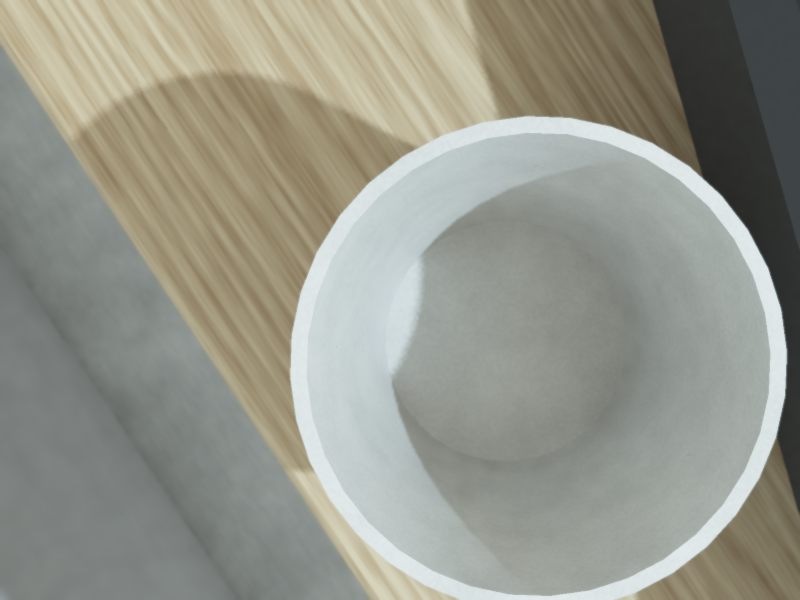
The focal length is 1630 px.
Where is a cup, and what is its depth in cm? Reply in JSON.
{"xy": [538, 362], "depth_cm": 39.4}
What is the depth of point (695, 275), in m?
0.332
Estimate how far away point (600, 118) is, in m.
0.397
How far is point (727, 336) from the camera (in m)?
0.323
